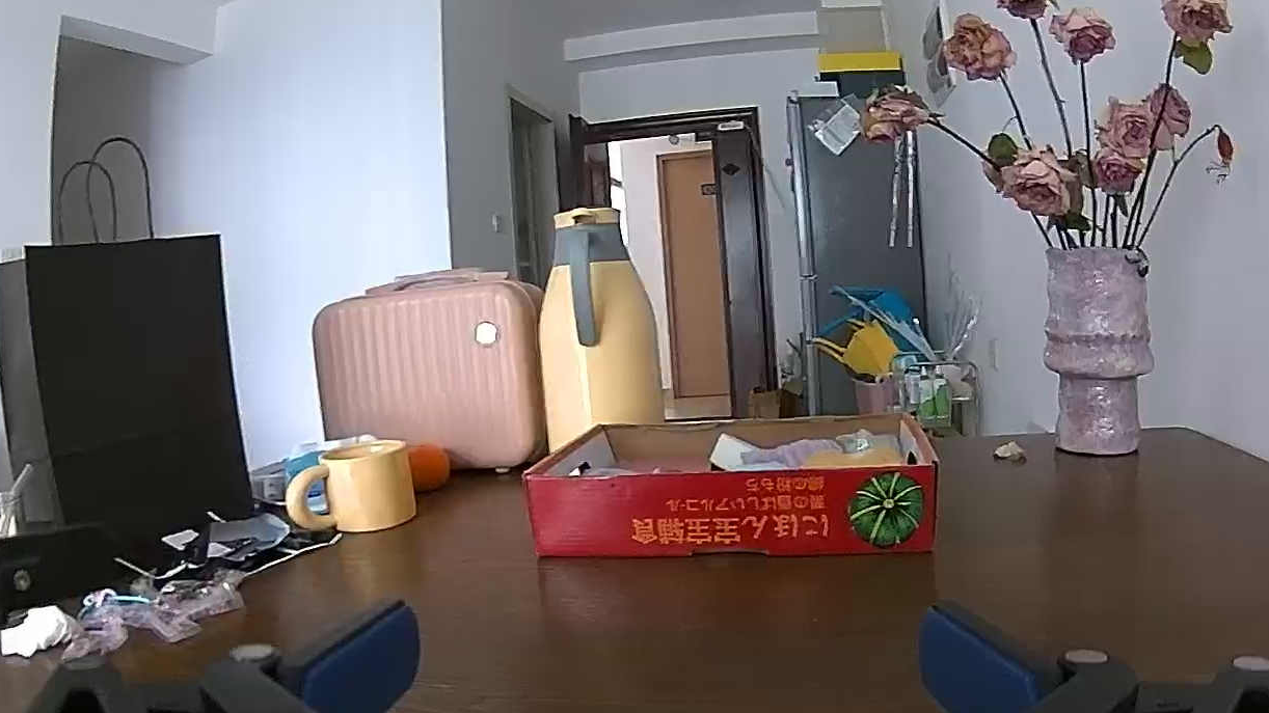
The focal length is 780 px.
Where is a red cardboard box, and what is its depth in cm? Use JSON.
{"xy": [805, 512], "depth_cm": 58.9}
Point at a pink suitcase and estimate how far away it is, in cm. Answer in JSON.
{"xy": [430, 357], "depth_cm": 93.4}
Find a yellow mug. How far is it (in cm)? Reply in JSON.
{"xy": [367, 480], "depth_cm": 73.6}
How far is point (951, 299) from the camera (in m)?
2.77
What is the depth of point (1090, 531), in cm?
57.9
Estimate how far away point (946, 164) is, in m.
2.60
